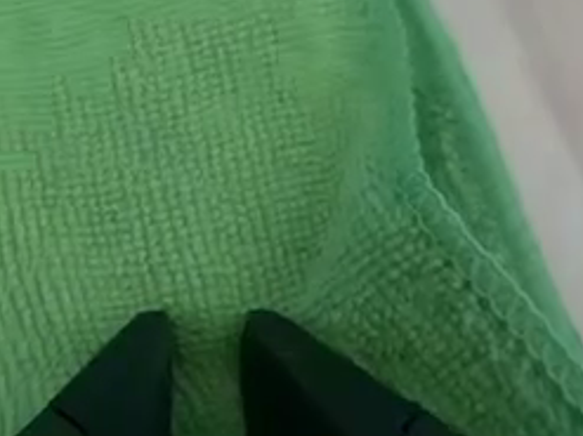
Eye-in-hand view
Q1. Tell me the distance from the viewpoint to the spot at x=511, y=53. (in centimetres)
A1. 15.1 centimetres

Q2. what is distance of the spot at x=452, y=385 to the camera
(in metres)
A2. 0.117 metres

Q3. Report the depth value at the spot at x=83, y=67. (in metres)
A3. 0.124 metres

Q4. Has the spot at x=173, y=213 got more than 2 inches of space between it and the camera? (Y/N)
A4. Y

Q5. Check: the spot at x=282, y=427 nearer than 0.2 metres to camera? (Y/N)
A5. Y

